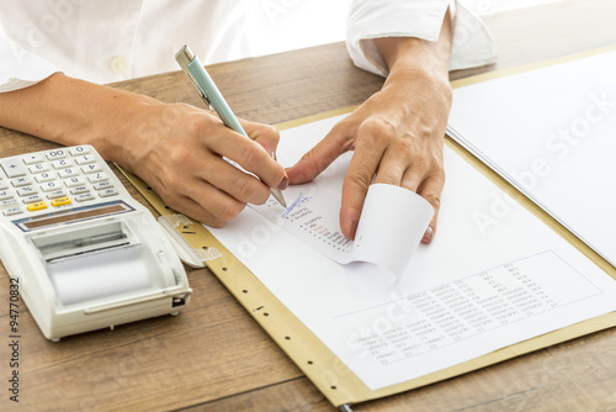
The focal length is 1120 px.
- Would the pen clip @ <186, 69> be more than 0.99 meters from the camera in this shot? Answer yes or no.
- No
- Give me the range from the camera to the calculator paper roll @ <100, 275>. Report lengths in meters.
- 0.605 meters.
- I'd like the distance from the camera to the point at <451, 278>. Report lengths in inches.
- 25.9 inches or so.
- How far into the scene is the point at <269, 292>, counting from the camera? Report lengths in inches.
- Its depth is about 25.2 inches.
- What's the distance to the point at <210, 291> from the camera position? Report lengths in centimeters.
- Roughly 64.4 centimeters.
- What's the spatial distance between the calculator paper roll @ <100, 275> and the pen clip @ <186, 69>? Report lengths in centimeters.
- 14.1 centimeters
